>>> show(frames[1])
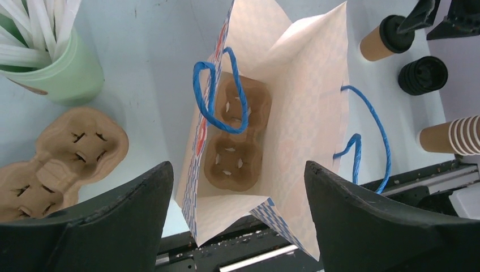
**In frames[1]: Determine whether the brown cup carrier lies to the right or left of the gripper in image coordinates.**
Left.

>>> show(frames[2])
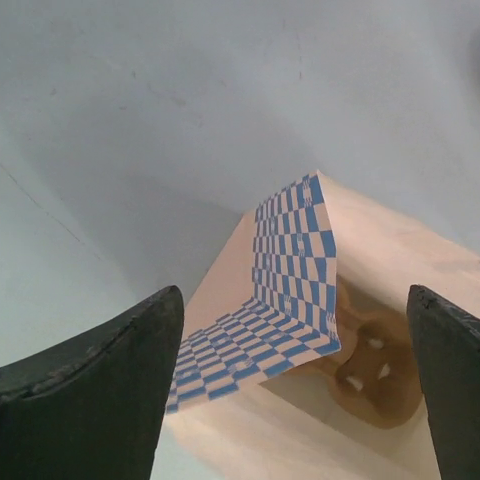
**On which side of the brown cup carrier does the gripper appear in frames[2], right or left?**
Left.

